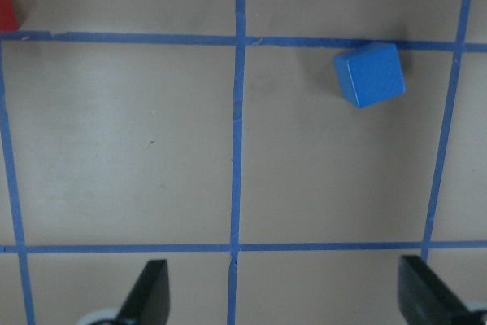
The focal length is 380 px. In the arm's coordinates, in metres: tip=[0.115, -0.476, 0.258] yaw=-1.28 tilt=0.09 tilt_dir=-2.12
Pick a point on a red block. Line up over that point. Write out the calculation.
Red block: pixel (2, 13)
Spot straight below the gripper: (248, 138)
Offset right in the picture ≈ -0.229 m
Offset up in the picture ≈ 0.135 m
Picture right, in the arm's axes = (cos(yaw), sin(yaw)) = (cos(-1.28), sin(-1.28)) = (0.287, -0.958)
Picture up, in the arm's axes = (-sin(yaw), cos(yaw)) = (0.958, 0.287)
Move = offset right * picture right + offset up * picture up = -0.229 * (0.287, -0.958) + 0.135 * (0.958, 0.287) = (0.064, 0.258) m
Target = tip + move = (0.115, -0.476) + (0.064, 0.258) = (0.179, -0.218) m
Length of the move = sqrt(0.064^2 + 0.258^2) = 0.266 m
Already lined up (within 0.02 m)? 0.266 >= 0.02, so no
